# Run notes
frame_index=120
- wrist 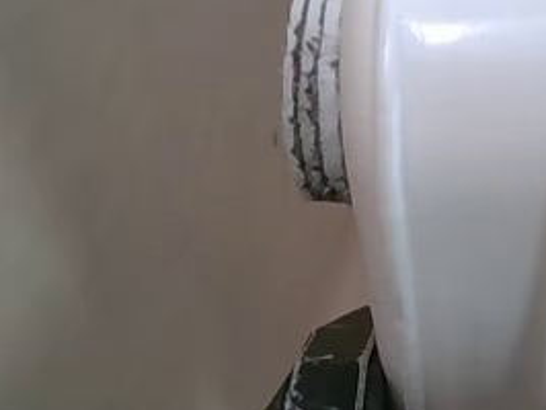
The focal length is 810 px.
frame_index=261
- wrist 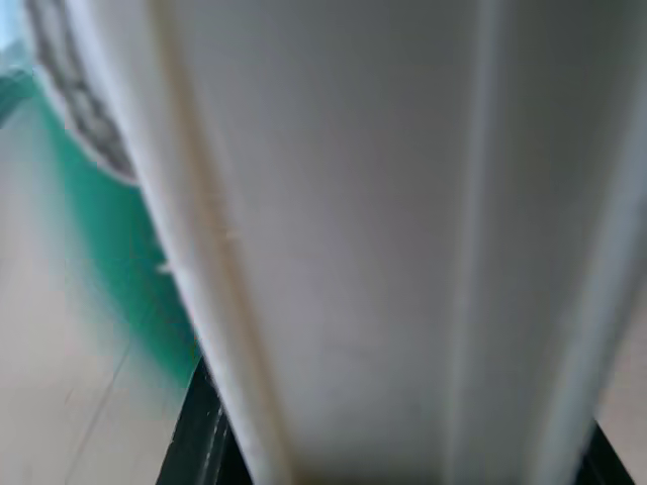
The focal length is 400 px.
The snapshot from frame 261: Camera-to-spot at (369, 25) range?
Maybe 4.5cm.

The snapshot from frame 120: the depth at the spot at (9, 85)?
Roughly 11.4cm from the viewpoint.

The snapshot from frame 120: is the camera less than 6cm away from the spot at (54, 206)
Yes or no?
no

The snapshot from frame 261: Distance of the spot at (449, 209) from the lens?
Depth: 4.7cm.

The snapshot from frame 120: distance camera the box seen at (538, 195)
It's 5.7cm away.

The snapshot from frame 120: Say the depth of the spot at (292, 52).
Estimated at 7.1cm.

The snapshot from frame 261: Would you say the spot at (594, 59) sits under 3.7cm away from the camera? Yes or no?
no

